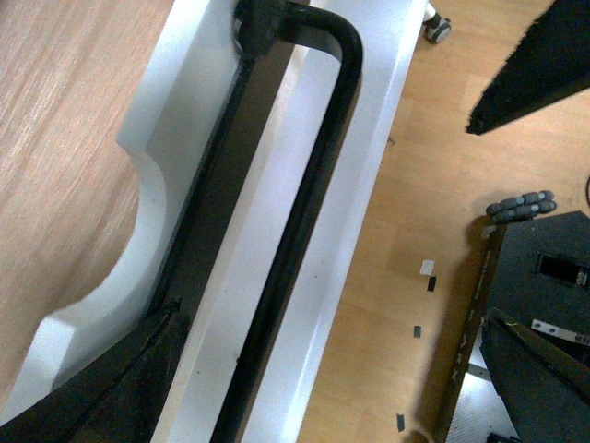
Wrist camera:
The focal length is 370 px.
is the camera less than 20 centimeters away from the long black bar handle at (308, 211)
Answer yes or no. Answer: yes
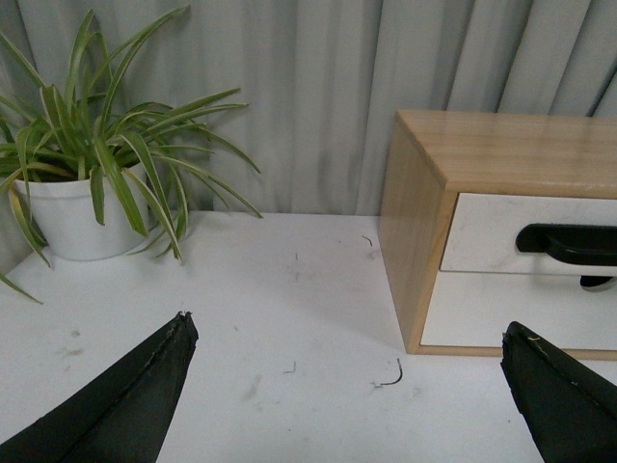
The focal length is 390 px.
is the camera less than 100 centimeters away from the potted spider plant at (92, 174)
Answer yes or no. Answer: yes
